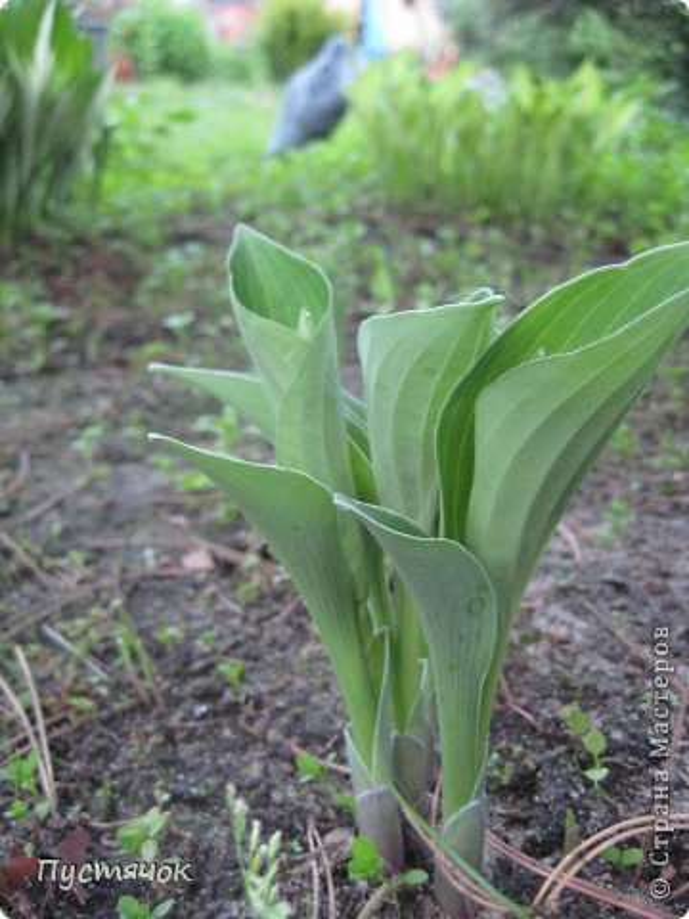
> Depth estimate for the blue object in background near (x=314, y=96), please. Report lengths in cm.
398.6 centimetres
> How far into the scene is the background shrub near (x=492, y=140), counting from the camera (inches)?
106.3 inches
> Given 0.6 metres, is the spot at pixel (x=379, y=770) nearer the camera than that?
no
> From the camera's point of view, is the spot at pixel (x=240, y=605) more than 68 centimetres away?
yes
